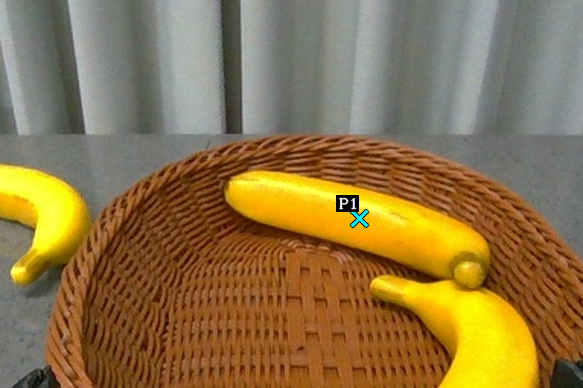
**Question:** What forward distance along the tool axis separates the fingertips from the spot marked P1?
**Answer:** 10.4 inches

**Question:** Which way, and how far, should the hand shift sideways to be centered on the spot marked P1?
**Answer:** 2.7 inches to the right

